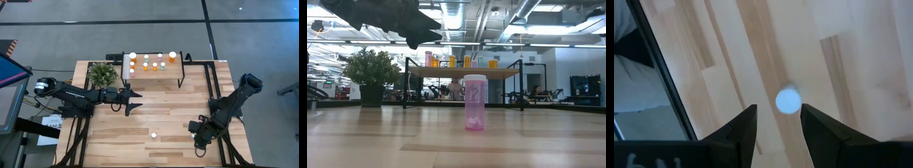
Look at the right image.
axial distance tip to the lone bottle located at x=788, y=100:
1.7 in.
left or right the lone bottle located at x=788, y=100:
Right.
